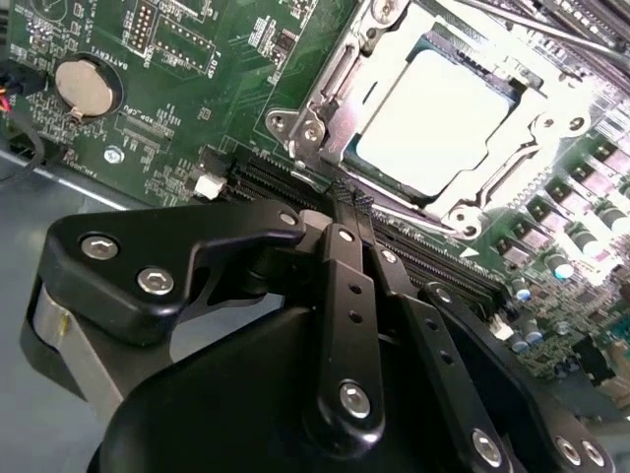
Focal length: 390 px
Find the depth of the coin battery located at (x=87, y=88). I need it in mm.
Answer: 138 mm
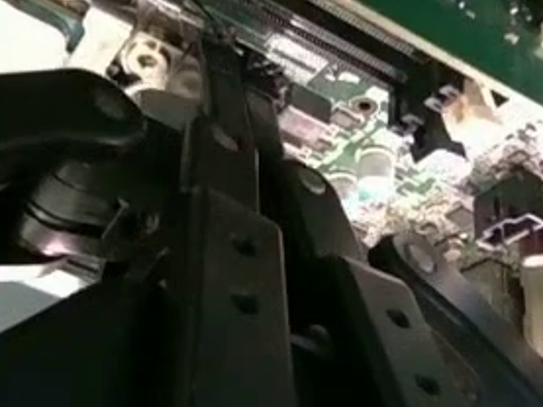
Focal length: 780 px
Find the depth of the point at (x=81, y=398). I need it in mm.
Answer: 70 mm
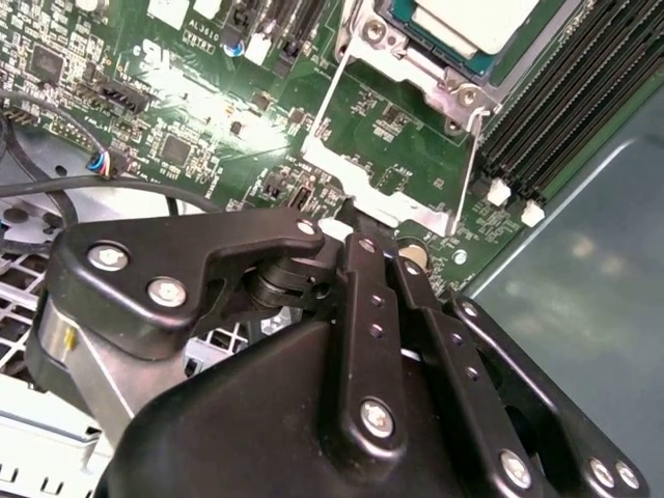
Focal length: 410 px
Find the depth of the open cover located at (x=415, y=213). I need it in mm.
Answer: 198 mm
